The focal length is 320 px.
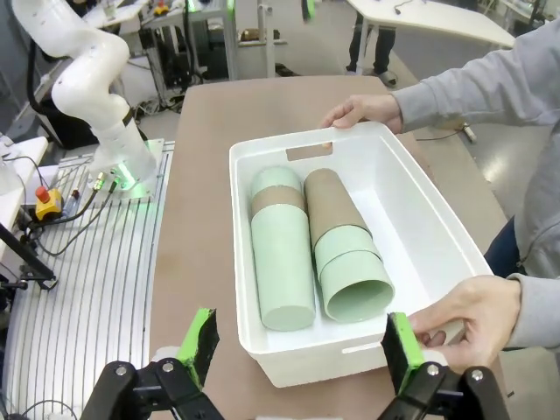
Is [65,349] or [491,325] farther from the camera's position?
[65,349]

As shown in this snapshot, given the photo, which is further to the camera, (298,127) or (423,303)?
(298,127)

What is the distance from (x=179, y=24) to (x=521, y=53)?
2.14 m

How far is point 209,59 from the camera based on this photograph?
7.691 ft

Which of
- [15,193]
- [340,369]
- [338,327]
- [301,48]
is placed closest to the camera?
[340,369]

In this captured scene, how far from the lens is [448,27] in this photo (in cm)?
132.3

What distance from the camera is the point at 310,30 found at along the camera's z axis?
3.22 meters

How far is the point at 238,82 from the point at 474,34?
1.47m

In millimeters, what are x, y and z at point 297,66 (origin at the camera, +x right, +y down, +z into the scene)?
(157, -1438, 2668)

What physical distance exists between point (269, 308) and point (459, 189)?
193.5 cm

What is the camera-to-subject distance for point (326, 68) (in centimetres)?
264.7

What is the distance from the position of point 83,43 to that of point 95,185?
1.295 ft

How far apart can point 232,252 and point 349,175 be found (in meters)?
0.25

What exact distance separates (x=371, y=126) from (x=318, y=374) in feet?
1.23

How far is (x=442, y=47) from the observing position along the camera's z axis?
3187mm

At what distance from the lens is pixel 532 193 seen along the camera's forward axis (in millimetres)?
461

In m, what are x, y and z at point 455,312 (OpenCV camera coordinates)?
(0.143, 0.075, 0.221)

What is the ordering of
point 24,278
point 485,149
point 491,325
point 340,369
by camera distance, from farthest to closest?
1. point 485,149
2. point 24,278
3. point 340,369
4. point 491,325

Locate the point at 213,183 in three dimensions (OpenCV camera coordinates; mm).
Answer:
(-142, -81, 658)

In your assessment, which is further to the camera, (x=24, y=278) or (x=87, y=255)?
(x=87, y=255)

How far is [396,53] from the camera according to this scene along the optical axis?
2.94 m

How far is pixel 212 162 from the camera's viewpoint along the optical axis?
0.69 meters

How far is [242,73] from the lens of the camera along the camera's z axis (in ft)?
8.45
